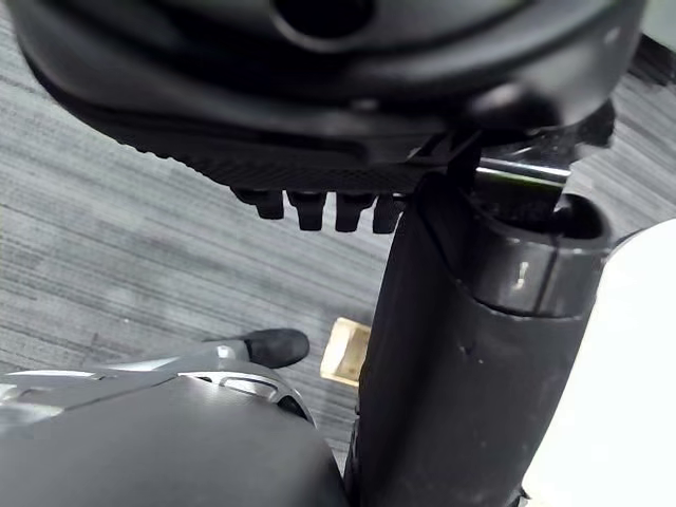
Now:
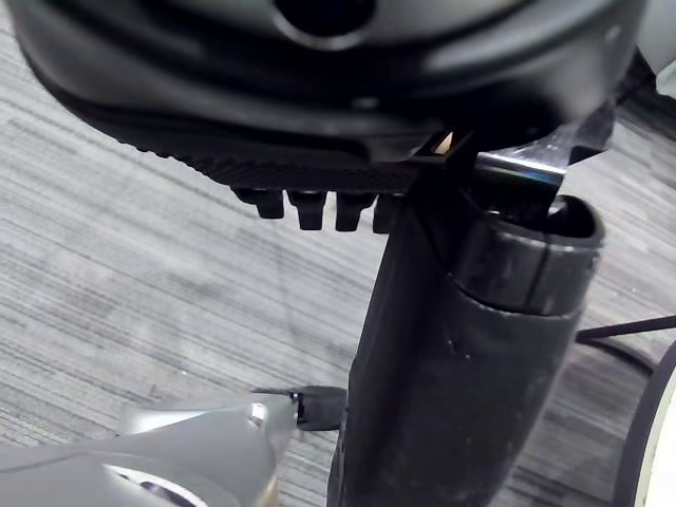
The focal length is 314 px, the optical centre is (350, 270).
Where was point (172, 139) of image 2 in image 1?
on the gripper
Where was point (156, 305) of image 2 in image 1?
[87, 253]
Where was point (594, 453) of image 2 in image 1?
hidden
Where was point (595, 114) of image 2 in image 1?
on the gripper
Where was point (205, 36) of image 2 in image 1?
on the gripper
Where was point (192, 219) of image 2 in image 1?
[117, 158]
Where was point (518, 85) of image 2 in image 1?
on the gripper
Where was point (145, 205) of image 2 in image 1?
[61, 144]
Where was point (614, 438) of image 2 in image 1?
hidden
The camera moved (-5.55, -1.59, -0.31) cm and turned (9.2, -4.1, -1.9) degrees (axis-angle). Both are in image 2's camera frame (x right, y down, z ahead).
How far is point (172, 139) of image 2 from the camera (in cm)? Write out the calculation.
Same point in image 1: it moves with the camera, so can't triangulate
Estimated depth ≈ 5.8 cm
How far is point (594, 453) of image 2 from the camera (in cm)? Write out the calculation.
Same point in image 1: hidden, so can't triangulate
Estimated depth ≈ 68.8 cm
